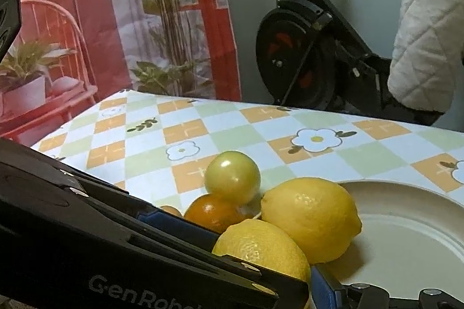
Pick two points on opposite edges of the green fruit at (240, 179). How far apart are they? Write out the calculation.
Real size ~ 4.5 cm
Edge pixels: (208, 165), (259, 188)
Apparent size = sqrt((259 - 208)**2 + (188 - 165)**2) = 56 px
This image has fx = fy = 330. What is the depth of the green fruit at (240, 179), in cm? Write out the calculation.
Depth = focal length * real size / apparent size = 330 * 4.5 / 56 = 26.5 cm
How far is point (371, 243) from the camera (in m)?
0.221
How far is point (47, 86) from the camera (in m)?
0.764
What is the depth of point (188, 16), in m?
0.921
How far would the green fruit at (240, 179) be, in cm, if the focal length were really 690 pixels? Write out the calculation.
Depth = focal length * real size / apparent size = 690 * 4.5 / 56 = 55.4 cm
